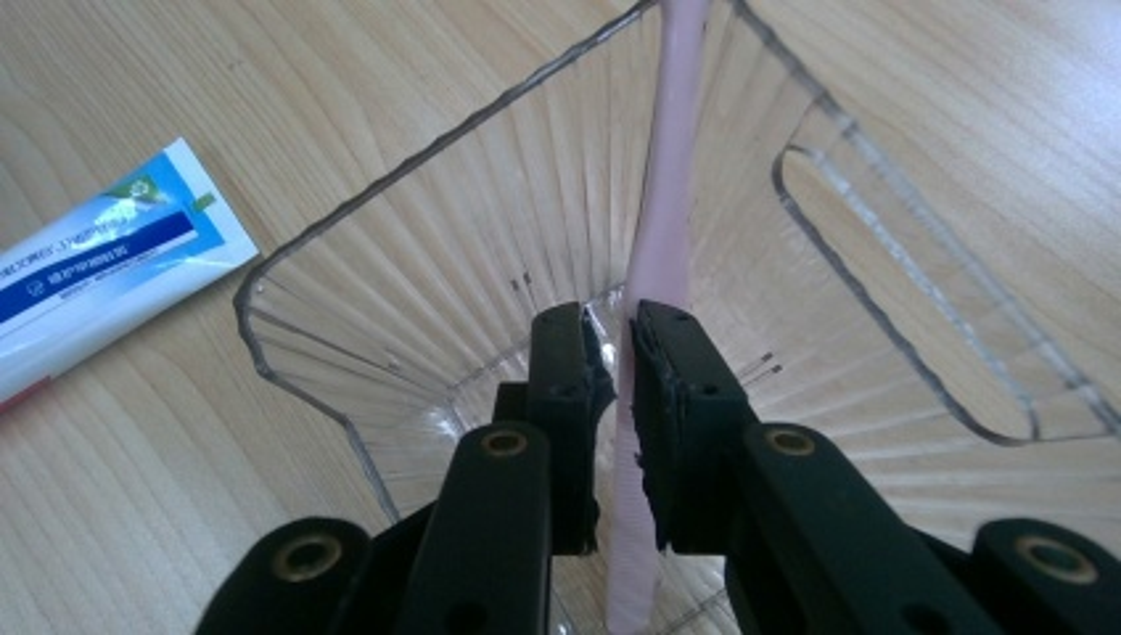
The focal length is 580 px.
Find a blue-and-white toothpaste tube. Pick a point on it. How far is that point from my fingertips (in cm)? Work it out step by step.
Where the fingertips would meet: at (605, 350), depth ≈ 11.2 cm
Blue-and-white toothpaste tube: at (149, 242), depth ≈ 19.5 cm
Ahead = object depth − fingertip depth = 19.5 − 11.2 = 8.3 cm
Right of the fingertips ≈ -14.9 cm
Down from the fingertips ≈ -3.2 cm
Straight-line distance = √(ahead² + right² + down²) = √(8.3² + (-14.9)² + (-3.2)²) = 17.4 cm
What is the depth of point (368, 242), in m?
0.096
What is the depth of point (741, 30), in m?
0.217
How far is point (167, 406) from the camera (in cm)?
19.4
